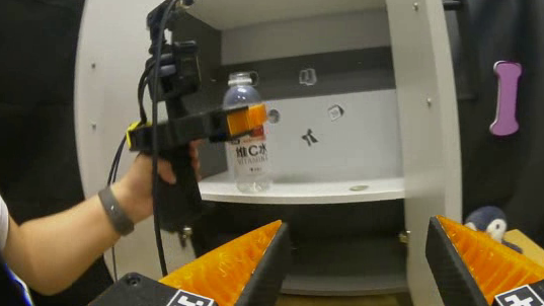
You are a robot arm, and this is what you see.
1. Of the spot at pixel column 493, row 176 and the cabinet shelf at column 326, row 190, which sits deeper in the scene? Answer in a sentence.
The spot at pixel column 493, row 176 is farther.
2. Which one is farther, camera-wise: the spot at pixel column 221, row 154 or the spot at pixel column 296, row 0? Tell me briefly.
the spot at pixel column 221, row 154
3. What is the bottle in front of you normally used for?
holding a drink
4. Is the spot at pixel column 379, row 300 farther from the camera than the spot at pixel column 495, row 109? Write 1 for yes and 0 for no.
0
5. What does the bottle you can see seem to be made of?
It seems to be made of clear plastic.
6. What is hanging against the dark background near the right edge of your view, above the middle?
a pink bone-shaped object
